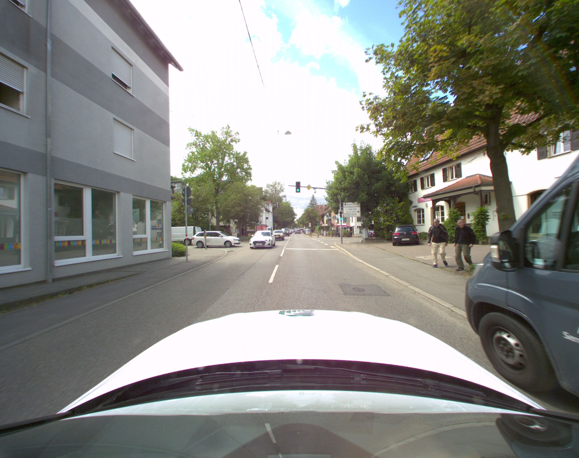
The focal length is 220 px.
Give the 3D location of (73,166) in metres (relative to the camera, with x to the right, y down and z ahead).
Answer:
(-7.30, -1.99, 7.17)

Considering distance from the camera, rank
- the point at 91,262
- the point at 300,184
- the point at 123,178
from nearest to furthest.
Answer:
the point at 91,262 < the point at 123,178 < the point at 300,184

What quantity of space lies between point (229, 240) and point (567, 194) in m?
18.9

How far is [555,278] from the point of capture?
1.72 metres

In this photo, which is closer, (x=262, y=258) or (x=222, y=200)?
(x=262, y=258)

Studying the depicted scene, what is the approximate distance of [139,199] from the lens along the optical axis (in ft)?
33.6

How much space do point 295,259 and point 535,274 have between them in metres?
9.45

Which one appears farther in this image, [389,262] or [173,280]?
[389,262]

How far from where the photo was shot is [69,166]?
7.05m

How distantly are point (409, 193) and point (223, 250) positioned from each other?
17.7 metres

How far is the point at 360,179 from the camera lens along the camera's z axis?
2049 cm

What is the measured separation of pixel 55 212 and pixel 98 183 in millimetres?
1783

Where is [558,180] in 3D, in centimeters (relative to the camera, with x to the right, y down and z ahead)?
(207, -36, 169)

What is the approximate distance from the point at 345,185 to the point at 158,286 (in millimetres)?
16755

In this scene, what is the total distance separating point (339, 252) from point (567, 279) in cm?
1281

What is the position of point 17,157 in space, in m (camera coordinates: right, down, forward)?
(-7.36, -1.83, 5.77)

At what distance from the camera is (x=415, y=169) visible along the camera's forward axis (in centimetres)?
768

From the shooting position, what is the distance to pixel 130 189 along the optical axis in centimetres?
946

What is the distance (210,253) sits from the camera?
14218 mm

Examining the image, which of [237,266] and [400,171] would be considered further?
[237,266]

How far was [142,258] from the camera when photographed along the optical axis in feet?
32.9

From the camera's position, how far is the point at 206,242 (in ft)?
57.0

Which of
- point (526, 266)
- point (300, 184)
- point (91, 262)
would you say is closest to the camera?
point (526, 266)
